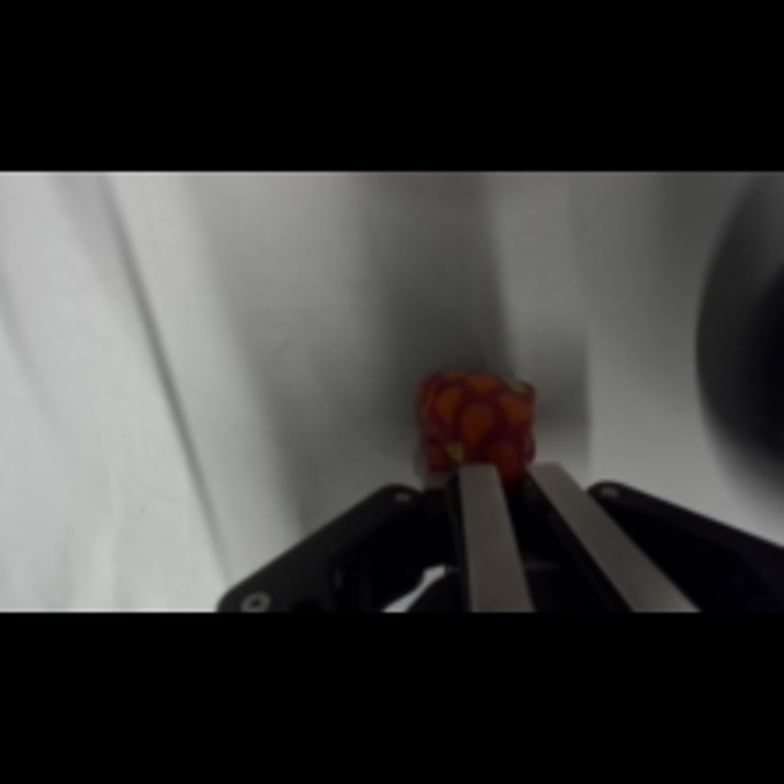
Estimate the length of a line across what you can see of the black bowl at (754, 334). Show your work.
Actual span ≈ 10.4 cm
Edge pixels: (740, 201), (740, 449)
Span in the image = 449 − 201 = 248 px
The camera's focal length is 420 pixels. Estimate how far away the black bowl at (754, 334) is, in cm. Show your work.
Depth = focal length × actual span ÷ span in the image = 420 × 10.4 ÷ 248 = 17.6 cm
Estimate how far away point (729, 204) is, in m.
0.16
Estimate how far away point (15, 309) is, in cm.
16.8
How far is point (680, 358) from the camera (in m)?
0.18
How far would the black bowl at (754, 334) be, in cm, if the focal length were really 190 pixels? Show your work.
Depth = focal length × actual span ÷ span in the image = 190 × 10.4 ÷ 248 = 8.0 cm
